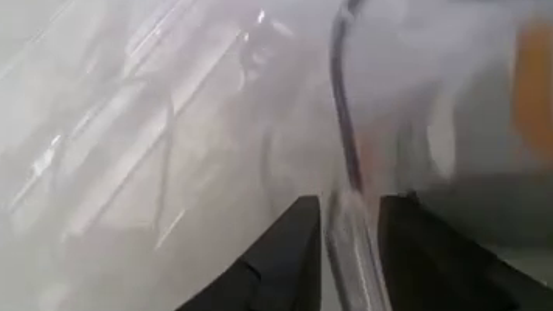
### Is the point at x=334, y=310 less than 50 cm from the camera? Reply YES or NO.
YES

### From the camera, how far is the point at x=427, y=297? A rough figure will do.
approx. 7 cm

### How far away does the point at x=148, y=41 sit from the point where this was shot? A rough figure will do.
approx. 20 cm

### What's the distance between the point at x=452, y=13 and the point at x=216, y=168? A rough figure will do.
approx. 14 cm

